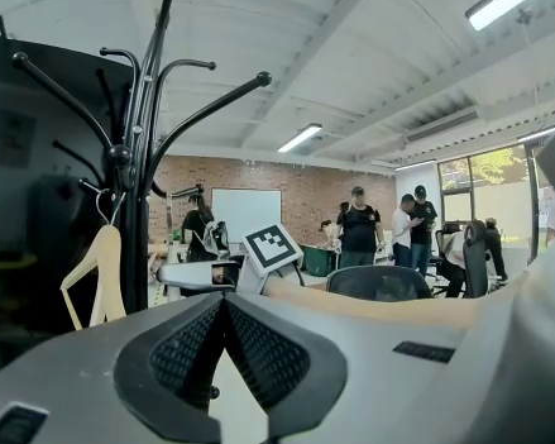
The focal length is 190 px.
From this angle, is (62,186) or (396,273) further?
(396,273)

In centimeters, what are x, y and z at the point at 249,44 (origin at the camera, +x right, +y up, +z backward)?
(-16.9, 169.3, -137.5)

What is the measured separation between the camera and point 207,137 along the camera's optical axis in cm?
339.9

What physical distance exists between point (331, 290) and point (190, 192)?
1.385 feet

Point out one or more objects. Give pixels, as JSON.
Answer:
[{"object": "pale wooden clothes hanger", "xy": [94, 278]}]

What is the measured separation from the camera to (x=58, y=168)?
207mm

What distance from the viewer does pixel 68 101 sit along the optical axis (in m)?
0.117

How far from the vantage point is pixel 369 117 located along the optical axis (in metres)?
2.994

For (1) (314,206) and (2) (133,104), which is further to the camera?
(1) (314,206)

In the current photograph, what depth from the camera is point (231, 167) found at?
3.800 m

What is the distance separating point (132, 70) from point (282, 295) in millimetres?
610

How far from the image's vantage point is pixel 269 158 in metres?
4.139

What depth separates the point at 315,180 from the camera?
4.721 meters

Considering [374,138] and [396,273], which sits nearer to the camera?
[396,273]

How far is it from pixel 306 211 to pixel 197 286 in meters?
4.452

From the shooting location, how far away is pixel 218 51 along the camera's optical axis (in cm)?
138.3

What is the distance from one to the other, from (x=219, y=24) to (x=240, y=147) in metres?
2.786

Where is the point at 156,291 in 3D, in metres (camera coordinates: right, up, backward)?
(-1.819, -1.166, -2.561)
